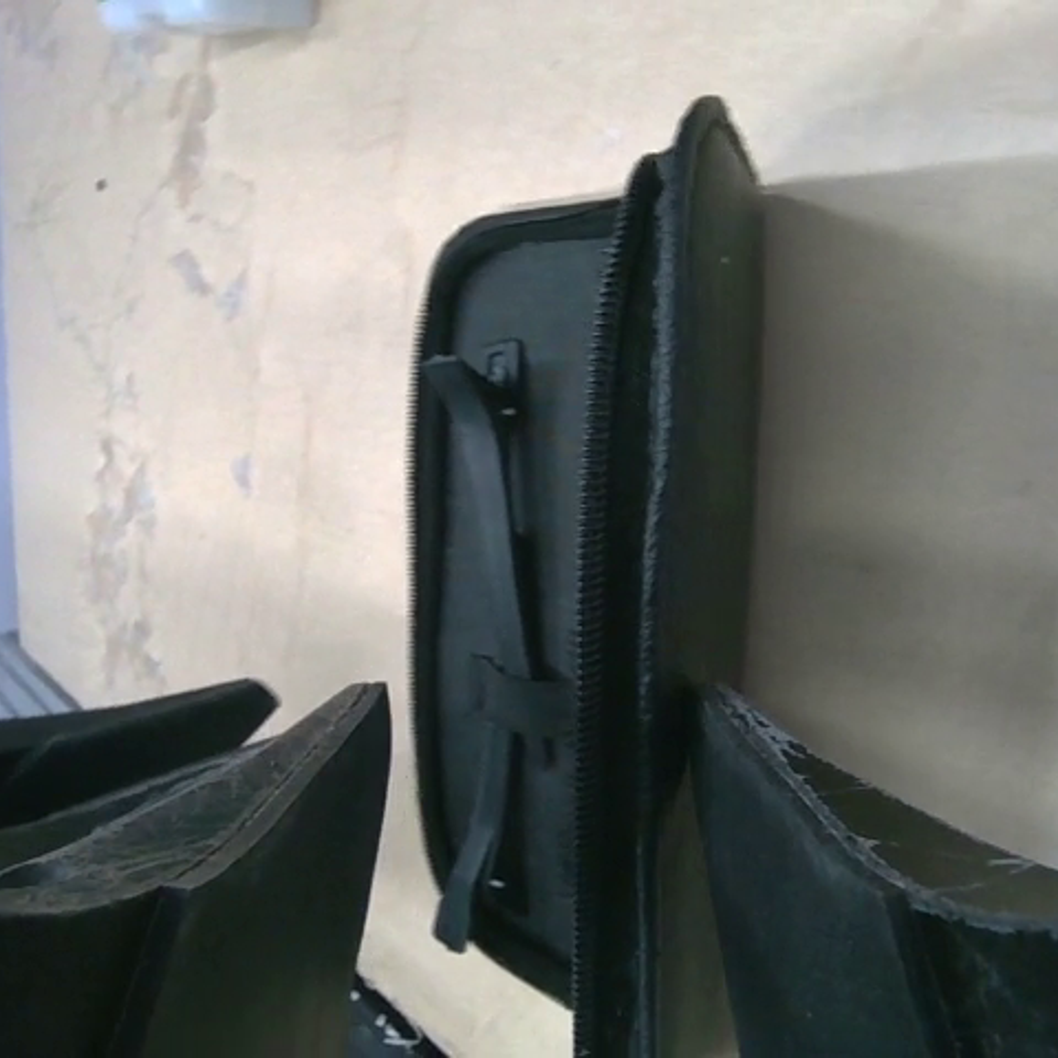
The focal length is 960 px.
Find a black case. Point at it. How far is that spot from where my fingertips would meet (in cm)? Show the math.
Where the fingertips would meet: pixel (534, 712), depth ≈ 14.8 cm
Black case: pixel (532, 538), depth ≈ 25.6 cm
Ahead = object depth - fingertip depth = 25.6 - 14.8 = 10.8 cm
Right of the fingertips ≈ -0.2 cm
Down from the fingertips ≈ -2.7 cm
Total distance = √(ahead² + right² + down²) = √(10.8² + (-0.2)² + (-2.7)²) = 11.1 cm
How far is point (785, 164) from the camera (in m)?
0.202
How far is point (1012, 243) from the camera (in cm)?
17.1
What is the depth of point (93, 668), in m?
0.558
